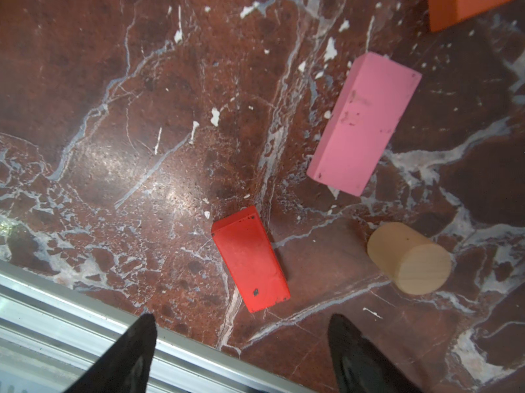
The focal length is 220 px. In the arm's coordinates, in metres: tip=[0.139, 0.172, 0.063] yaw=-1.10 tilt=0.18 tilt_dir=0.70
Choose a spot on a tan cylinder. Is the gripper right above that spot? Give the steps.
Tan cylinder: at (410, 259)
Spot straight below the gripper: (240, 264)
Error right in the image: about 0.089 m
Error up in the image: about 0.014 m
Image right, in the arm's axes = (cos(yaw), sin(yaw)) = (cos(-1.10), sin(-1.10)) = (0.454, -0.891)
Image up, in the arm's axes = (-sin(yaw), cos(yaw)) = (0.891, 0.454)
Move = error right * image right + error up * image up = 0.089 * (0.454, -0.891) + 0.014 * (0.891, 0.454) = (0.053, -0.073) m
New position = tip + move = (0.139, 0.172) + (0.053, -0.073) = (0.192, 0.099) m
Length of the move = sqrt(0.053^2 + (-0.073)^2) = 0.090 m
Lined up (within 0.02 m)? 0.090 >= 0.02, so no
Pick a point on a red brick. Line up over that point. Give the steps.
Red brick: at (249, 259)
Spot straight below the gripper: (240, 264)
Error right in the image: about 0.006 m
Error up in the image: about 0.004 m
Image right, in the arm's axes = (cos(yaw), sin(yaw)) = (cos(-1.10), sin(-1.10)) = (0.454, -0.891)
Image up, in the arm's axes = (-sin(yaw), cos(yaw)) = (0.891, 0.454)
Move = error right * image right + error up * image up = 0.006 * (0.454, -0.891) + 0.004 * (0.891, 0.454) = (0.006, -0.004) m
New position = tip + move = (0.139, 0.172) + (0.006, -0.004) = (0.145, 0.168) m
Length of the move = sqrt(0.006^2 + (-0.004)^2) = 0.007 m
Already lined up (within 0.02 m)? 0.007 < 0.02, so yes
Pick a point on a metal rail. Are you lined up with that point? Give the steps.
Metal rail: at (34, 299)
Spot straight below the gripper: (240, 264)
Error right in the image: about -0.154 m
Error up in the image: about -0.040 m
Image right, in the arm's axes = (cos(yaw), sin(yaw)) = (cos(-1.10), sin(-1.10)) = (0.454, -0.891)
Image up, in the arm's axes = (-sin(yaw), cos(yaw)) = (0.891, 0.454)
Move = error right * image right + error up * image up = -0.154 * (0.454, -0.891) + (-0.040) * (0.891, 0.454) = (-0.106, 0.119) m
New position = tip + move = (0.139, 0.172) + (-0.106, 0.119) = (0.033, 0.291) m
Length of the move = sqrt((-0.106)^2 + 0.119^2) = 0.159 m
Lined up (within 0.02 m)? 0.159 >= 0.02, so no
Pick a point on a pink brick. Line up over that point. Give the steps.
Pink brick: at (363, 123)
Spot straight below the gripper: (240, 264)
Error right in the image: about 0.062 m
Error up in the image: about 0.077 m
Image right, in the arm's axes = (cos(yaw), sin(yaw)) = (cos(-1.10), sin(-1.10)) = (0.454, -0.891)
Image up, in the arm's axes = (-sin(yaw), cos(yaw)) = (0.891, 0.454)
Move = error right * image right + error up * image up = 0.062 * (0.454, -0.891) + 0.077 * (0.891, 0.454) = (0.097, -0.020) m
New position = tip + move = (0.139, 0.172) + (0.097, -0.020) = (0.236, 0.152) m
Length of the move = sqrt(0.097^2 + (-0.020)^2) = 0.099 m
Already lined up (within 0.02 m)? 0.099 >= 0.02, so no
